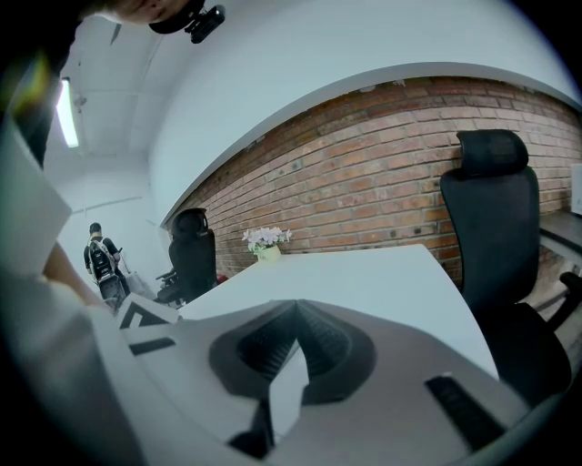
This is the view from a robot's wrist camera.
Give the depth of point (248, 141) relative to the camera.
67.2 cm

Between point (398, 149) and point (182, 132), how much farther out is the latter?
47.5 cm

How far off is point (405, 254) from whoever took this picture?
40.9 cm

